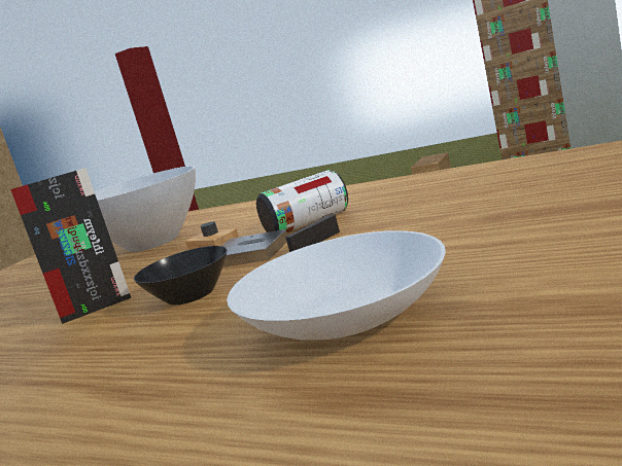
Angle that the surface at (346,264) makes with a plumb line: 49°
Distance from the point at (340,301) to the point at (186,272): 25.3 centimeters
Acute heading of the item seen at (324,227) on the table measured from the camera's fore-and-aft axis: 51°
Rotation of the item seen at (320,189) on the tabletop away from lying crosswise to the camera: 27°
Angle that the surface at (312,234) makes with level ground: 89°
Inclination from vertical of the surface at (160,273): 33°
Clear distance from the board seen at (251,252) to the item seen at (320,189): 0.8 centimeters
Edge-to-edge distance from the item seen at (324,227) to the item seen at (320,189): 5.6 centimeters
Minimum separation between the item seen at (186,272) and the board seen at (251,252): 3.8 centimeters
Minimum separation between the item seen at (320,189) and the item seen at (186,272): 12.1 centimeters
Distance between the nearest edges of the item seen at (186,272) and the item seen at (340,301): 8.6 centimeters
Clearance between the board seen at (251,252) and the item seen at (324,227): 2.6 centimeters
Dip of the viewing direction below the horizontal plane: 14°
